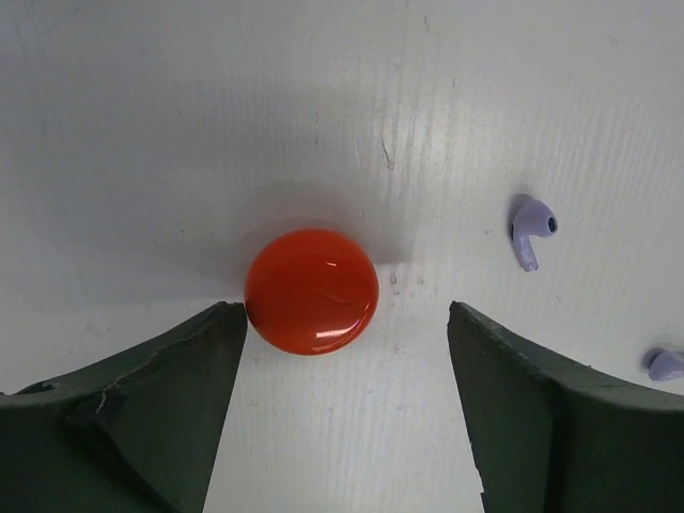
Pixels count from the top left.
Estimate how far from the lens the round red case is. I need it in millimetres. The round red case lies at roughly 145 millimetres from the camera.
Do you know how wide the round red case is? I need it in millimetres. A grasp on the round red case requires a jaw opening of about 48 millimetres.
